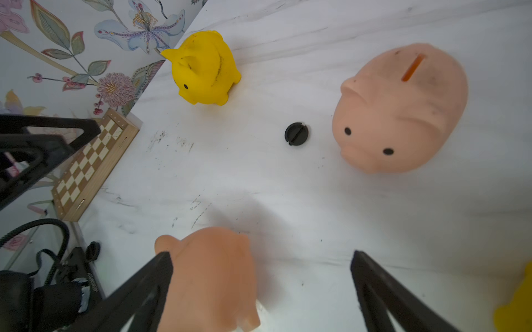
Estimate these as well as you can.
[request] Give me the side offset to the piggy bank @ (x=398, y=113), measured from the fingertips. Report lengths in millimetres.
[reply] Right: 107 mm.
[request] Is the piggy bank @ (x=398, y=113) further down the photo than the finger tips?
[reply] No.
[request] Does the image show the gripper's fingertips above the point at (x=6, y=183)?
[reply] No.
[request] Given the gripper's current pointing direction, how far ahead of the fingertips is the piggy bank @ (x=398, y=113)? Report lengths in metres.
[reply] 0.084 m.
